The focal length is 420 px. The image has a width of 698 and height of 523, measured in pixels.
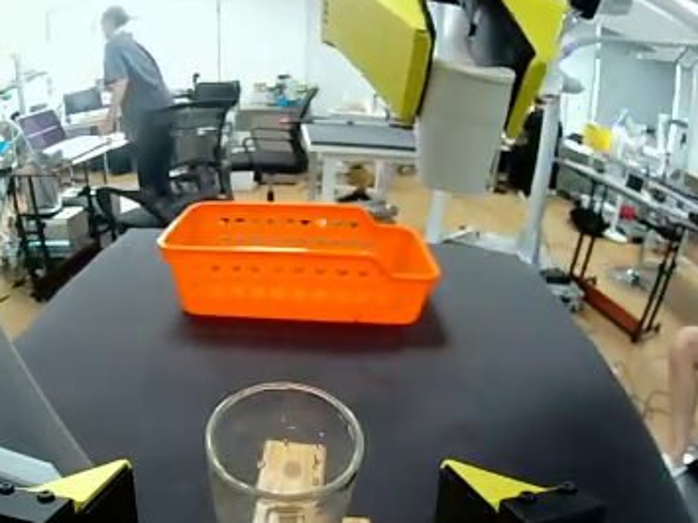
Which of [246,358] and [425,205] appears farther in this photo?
[425,205]

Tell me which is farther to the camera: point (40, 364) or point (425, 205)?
point (425, 205)

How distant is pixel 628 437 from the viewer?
31.5 centimetres

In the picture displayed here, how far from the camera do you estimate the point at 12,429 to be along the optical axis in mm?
248

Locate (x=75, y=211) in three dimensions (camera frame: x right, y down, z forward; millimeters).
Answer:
(-1650, -360, 2161)

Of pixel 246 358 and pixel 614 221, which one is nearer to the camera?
pixel 246 358

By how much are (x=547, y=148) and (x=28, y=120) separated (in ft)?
9.12

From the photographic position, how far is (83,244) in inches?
86.69

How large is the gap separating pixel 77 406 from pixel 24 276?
244.2 centimetres

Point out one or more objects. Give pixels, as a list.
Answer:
- tube (282, 502)

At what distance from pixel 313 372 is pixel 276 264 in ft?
0.36

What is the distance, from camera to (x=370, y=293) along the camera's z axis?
0.43 meters

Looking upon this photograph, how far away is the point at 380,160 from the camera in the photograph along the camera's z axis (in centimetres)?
169.9

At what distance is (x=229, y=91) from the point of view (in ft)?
7.53

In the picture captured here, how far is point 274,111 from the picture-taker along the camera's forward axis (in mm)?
3544

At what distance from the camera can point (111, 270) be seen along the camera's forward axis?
519mm

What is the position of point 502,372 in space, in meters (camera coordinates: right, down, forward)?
(0.159, 0.107, 0.396)

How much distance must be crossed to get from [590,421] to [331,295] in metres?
0.30
